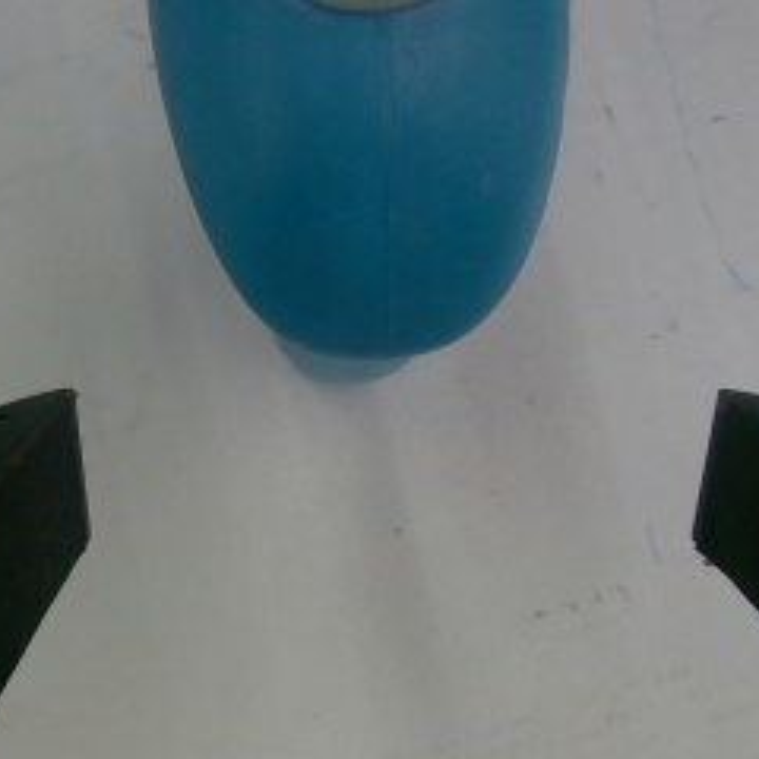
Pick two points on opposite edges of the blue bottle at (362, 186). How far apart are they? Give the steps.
Real span ≈ 4.6 cm
Opposite edges: (188, 186), (548, 186)
Apparent span = 548 - 188 = 360 px
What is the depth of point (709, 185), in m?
0.245
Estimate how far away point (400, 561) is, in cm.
24.0
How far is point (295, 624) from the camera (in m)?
0.239
